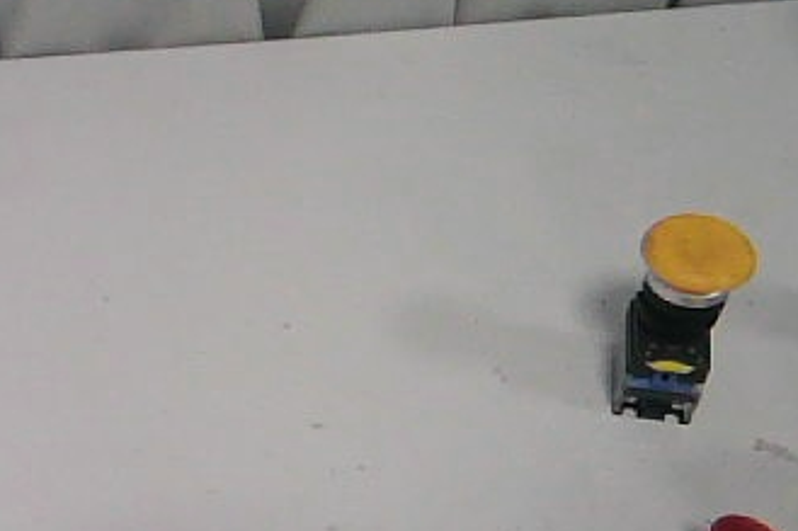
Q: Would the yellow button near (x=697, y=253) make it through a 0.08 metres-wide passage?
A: Yes
